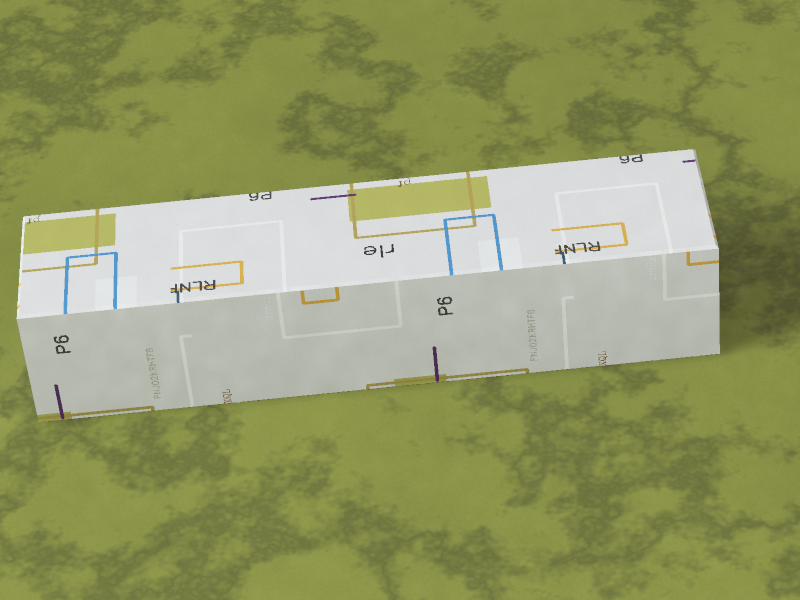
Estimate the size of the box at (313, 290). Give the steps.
True size ≈ 19.1 cm
Edges: (17, 320), (718, 250)
Size in the image = sqrt((718 - 17)^2 + (320 - 250)^2) = 704 px
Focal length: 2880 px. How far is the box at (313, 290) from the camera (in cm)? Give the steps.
Distance = focal length * true size / size in the image = 2880 * 19.1 / 704 = 78.1 cm
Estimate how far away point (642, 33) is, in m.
0.93
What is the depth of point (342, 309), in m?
0.79
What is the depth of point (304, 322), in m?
0.79
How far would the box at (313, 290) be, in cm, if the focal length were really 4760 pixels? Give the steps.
Distance = focal length * true size / size in the image = 4760 * 19.1 / 704 = 129.1 cm
